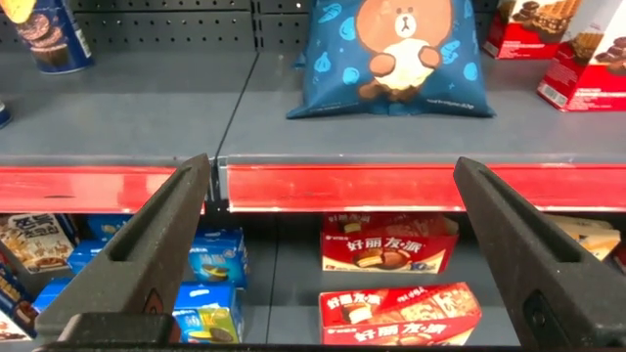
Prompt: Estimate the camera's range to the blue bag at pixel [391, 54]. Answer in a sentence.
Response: The range from the camera to the blue bag at pixel [391, 54] is 308 millimeters.

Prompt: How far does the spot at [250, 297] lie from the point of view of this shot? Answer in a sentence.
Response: The depth of the spot at [250, 297] is 640 millimeters.

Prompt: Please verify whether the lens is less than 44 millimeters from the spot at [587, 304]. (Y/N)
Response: N

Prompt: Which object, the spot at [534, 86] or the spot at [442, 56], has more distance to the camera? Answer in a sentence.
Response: As for the spot at [534, 86] and the spot at [442, 56], the farther away is the spot at [534, 86].

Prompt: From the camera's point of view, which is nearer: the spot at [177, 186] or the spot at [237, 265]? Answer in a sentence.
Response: From the camera's viewpoint, the closer of the spot at [177, 186] and the spot at [237, 265] is the spot at [177, 186].

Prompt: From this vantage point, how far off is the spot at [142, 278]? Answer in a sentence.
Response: From where the picture was taken, the spot at [142, 278] is about 71 millimeters away.

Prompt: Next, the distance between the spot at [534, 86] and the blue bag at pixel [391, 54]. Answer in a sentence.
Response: The segment joining the spot at [534, 86] and the blue bag at pixel [391, 54] has a length of 225 millimeters.

